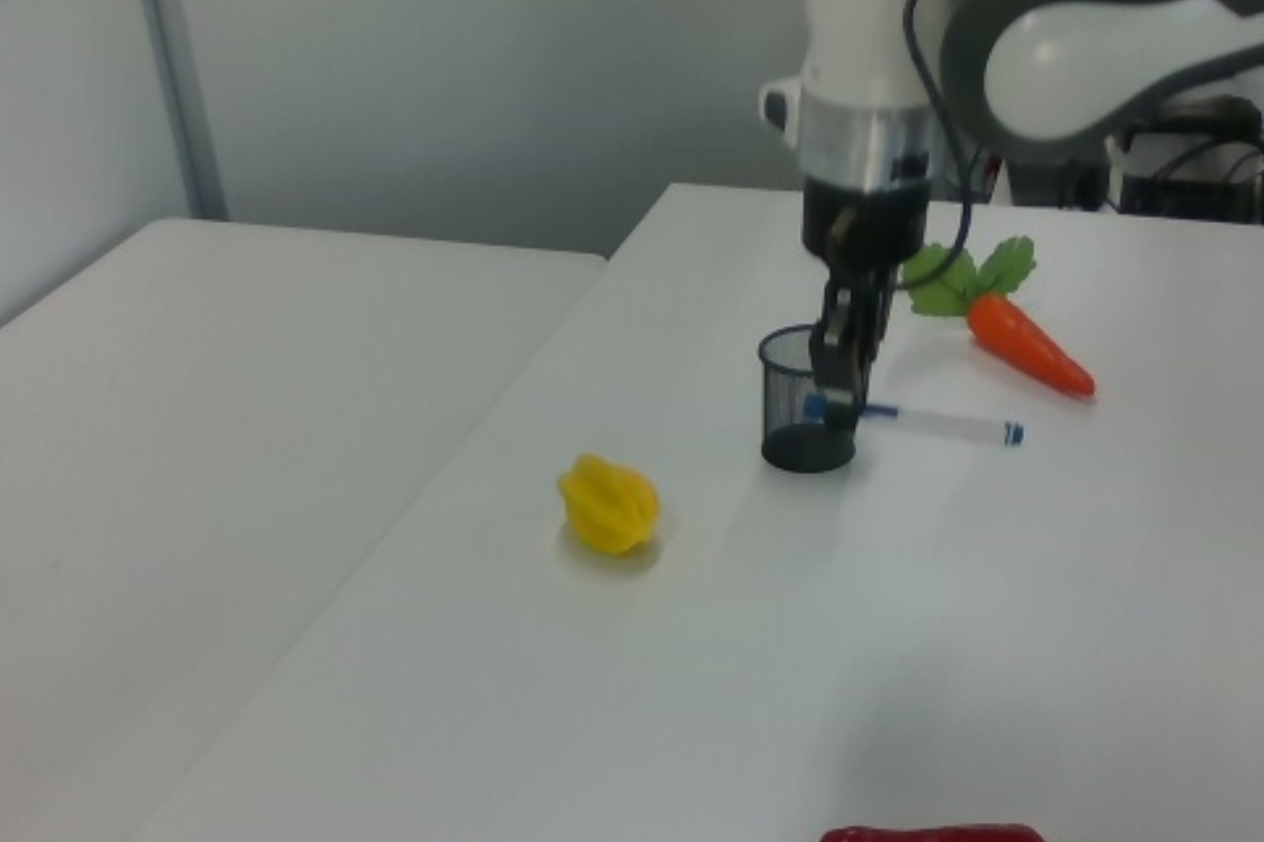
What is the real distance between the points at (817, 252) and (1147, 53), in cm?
24.3
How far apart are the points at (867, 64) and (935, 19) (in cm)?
4.1
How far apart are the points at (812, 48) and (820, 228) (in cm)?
10.5
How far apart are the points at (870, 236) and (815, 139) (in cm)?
6.6
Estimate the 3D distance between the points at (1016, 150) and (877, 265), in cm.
15.1
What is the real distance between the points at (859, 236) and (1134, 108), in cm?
19.2
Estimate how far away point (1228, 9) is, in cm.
74.9
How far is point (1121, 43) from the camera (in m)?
0.758
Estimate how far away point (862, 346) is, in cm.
100.3
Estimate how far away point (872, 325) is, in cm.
99.2
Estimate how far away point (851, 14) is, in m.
0.856
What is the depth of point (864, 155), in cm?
90.2
